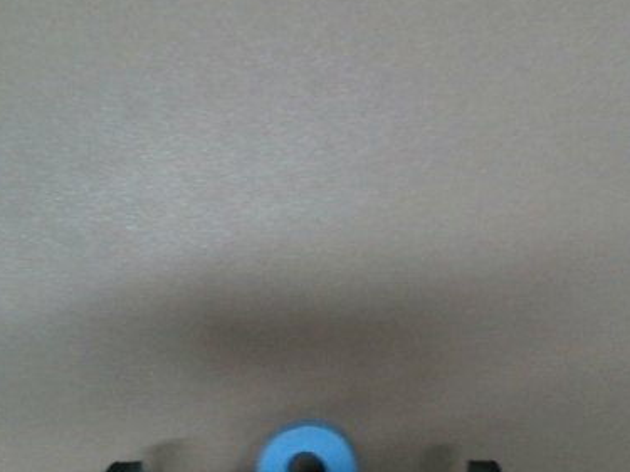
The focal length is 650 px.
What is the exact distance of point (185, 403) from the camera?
0.17 meters

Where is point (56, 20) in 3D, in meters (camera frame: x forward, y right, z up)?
(0.173, -0.068, 0.056)

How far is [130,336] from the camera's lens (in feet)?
0.57

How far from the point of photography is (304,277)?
0.18 m

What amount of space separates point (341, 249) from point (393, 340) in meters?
0.03

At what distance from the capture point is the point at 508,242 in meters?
0.18

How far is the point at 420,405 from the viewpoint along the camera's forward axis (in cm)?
17.8

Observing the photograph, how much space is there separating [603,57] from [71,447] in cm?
18.2

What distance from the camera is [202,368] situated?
0.572ft

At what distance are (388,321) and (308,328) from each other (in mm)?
22

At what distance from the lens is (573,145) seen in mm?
182

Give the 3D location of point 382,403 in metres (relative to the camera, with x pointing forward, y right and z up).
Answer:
(0.177, 0.018, -0.046)

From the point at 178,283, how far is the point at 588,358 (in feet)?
0.38

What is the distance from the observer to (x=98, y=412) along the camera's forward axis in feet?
0.56

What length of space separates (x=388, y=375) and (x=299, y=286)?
0.04m

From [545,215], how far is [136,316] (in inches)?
4.54

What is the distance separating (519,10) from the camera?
0.18m

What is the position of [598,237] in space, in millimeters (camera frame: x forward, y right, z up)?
(182, 81, -1)
